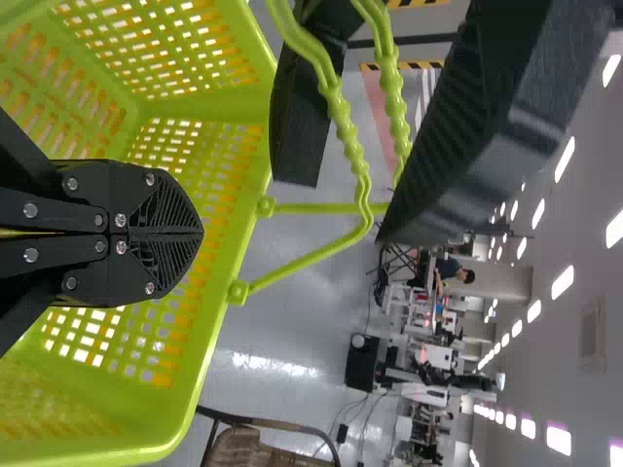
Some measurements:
Please verify whether the lens is less than 5 meters from pixel (264, 408).
yes

Checking: how far is pixel (329, 271) from my camera right now?
about 3.39 meters

What's the camera's distance to pixel (360, 440)?
about 5.29 meters

State how much farther from the camera pixel (585, 144) is than pixel (297, 403).
about 2.84 meters

